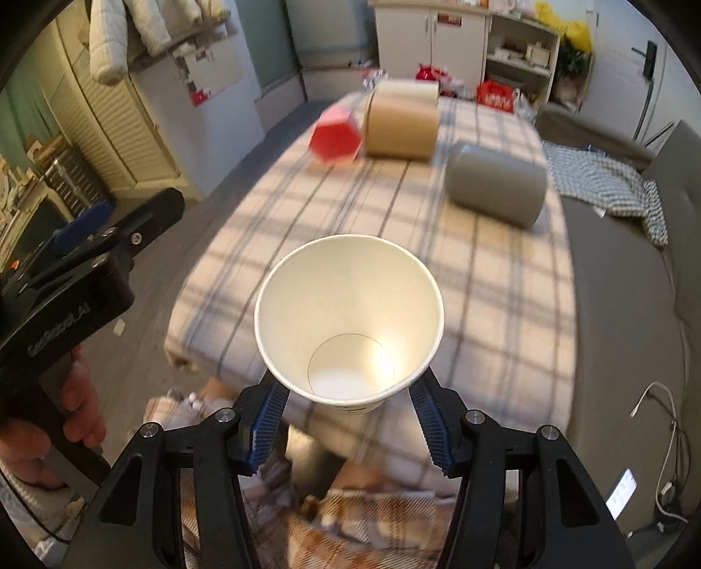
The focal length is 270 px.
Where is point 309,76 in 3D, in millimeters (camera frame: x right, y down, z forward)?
(-294, -1591, 1482)

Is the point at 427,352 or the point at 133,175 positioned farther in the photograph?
the point at 133,175

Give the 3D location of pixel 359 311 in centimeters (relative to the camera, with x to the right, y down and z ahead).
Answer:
(0.5, 0.9, 13.9)

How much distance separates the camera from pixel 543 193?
0.193 m

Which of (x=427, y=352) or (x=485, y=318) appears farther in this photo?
(x=485, y=318)

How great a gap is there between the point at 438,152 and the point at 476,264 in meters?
0.193

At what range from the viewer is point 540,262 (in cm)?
22.4

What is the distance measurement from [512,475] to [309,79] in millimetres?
2233

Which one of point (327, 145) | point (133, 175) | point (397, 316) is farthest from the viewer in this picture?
point (133, 175)

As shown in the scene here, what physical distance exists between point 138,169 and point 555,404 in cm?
201.5

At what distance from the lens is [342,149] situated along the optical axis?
31.3 cm

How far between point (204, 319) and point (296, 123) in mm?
1697

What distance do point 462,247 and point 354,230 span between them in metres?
0.109

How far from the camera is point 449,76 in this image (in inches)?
48.91

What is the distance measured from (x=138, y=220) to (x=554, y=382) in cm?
29.5

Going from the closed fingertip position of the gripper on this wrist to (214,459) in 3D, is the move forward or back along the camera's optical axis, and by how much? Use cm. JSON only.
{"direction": "back", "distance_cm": 7.5}

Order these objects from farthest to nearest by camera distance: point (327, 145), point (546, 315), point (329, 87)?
point (329, 87)
point (327, 145)
point (546, 315)

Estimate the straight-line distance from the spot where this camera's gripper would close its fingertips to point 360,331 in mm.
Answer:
25

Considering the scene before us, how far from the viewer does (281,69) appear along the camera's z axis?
1.328 meters

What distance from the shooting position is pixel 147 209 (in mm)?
93

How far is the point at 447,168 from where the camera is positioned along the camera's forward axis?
239mm

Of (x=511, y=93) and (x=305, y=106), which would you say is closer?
(x=511, y=93)

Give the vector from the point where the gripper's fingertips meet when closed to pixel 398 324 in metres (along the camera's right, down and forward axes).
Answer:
(0.022, -0.021, 0.001)

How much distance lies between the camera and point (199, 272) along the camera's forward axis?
0.868ft

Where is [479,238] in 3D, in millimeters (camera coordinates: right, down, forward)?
(130, -56, 246)

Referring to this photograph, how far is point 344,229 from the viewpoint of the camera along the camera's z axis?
0.882 ft

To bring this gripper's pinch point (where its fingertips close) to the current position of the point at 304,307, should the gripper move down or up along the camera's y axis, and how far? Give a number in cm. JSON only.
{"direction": "up", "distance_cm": 3.0}
